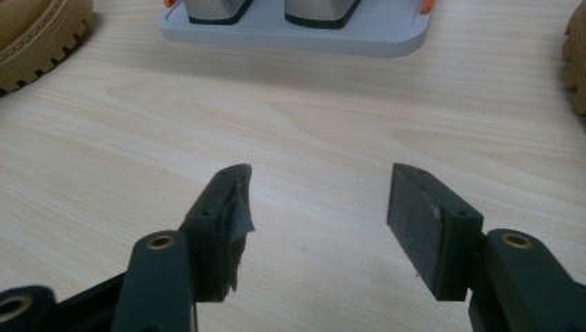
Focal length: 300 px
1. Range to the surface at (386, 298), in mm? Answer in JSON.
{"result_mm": 134}
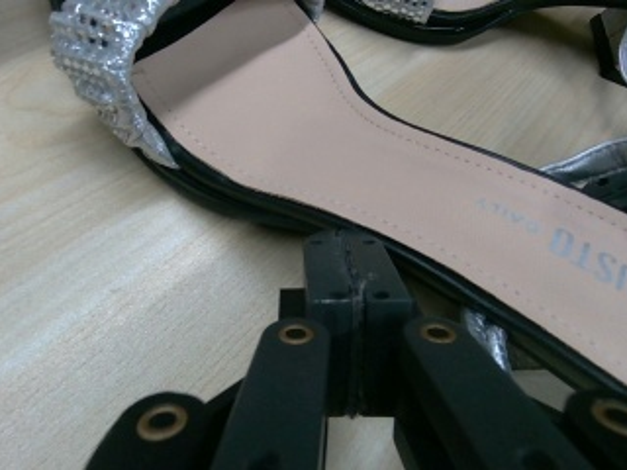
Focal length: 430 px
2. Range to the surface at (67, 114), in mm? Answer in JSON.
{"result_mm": 130}
